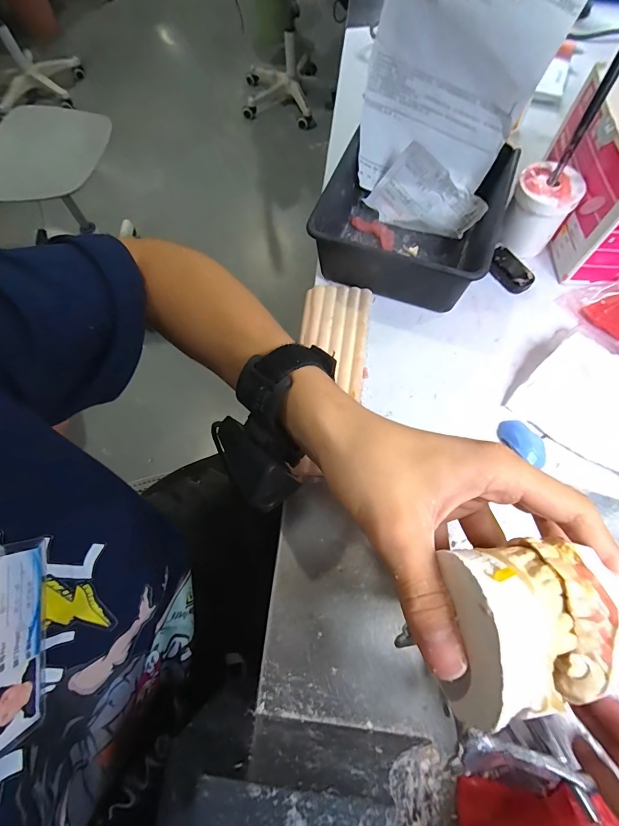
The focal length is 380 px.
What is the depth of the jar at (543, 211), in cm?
36.2
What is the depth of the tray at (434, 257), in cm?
36.9
